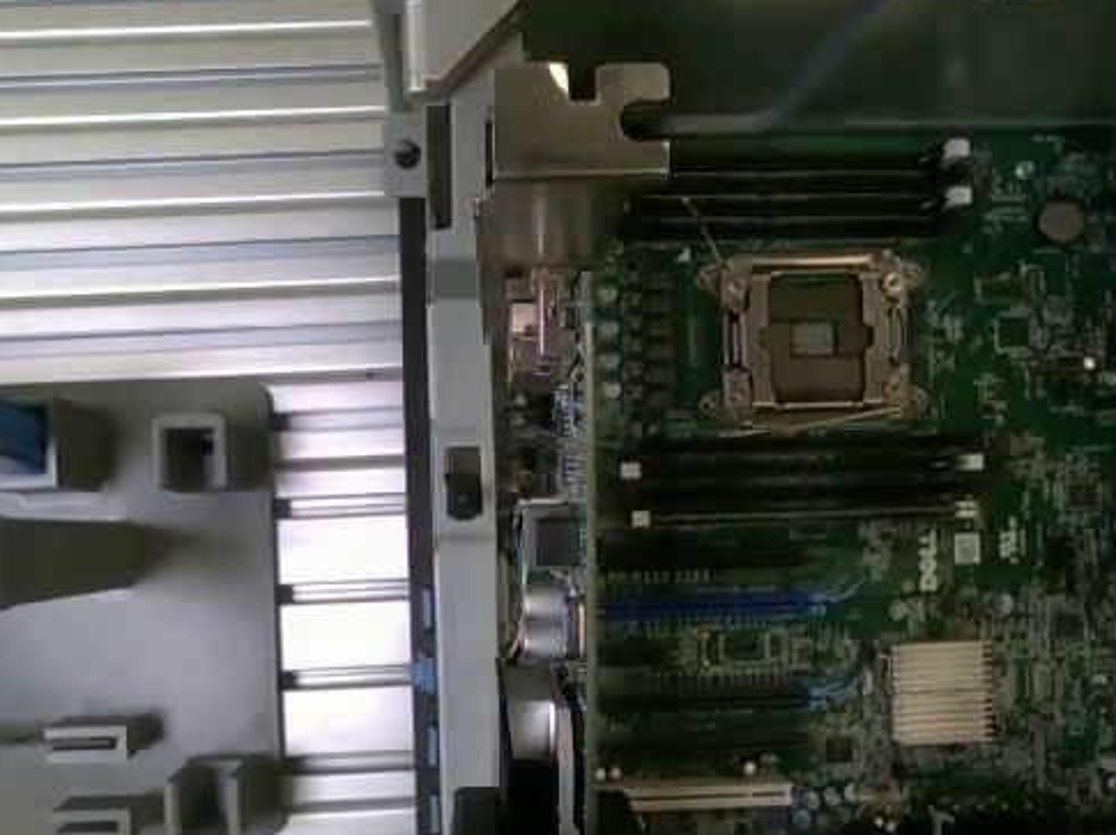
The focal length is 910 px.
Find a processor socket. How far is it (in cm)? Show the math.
Position in the image: (815, 320)
Edge pixels: (727, 337), (904, 342)
Size in pixels = sqrt((904 - 727)**2 + (342 - 337)**2) = 177 px
Physical size ~ 7.8 cm
Depth = focal length * physical size / size in pixels = 910 * 7.8 / 177 = 40.1 cm
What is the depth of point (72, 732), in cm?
38.3
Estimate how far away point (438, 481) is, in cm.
24.7
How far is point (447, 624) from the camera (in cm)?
24.7
